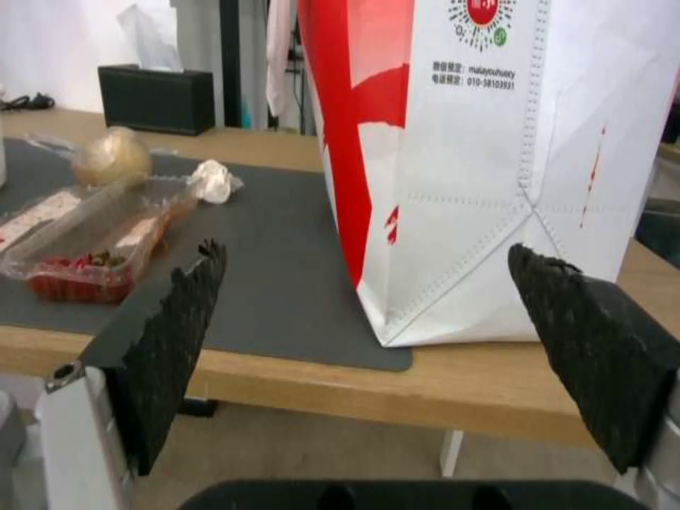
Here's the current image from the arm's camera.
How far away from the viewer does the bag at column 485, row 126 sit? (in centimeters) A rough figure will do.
23 centimeters
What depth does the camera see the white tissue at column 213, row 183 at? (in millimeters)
474 millimeters
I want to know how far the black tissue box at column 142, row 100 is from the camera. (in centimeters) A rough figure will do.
74 centimeters
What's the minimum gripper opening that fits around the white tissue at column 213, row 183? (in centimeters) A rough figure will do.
6 centimeters
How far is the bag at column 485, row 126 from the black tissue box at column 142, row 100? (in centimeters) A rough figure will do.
75 centimeters
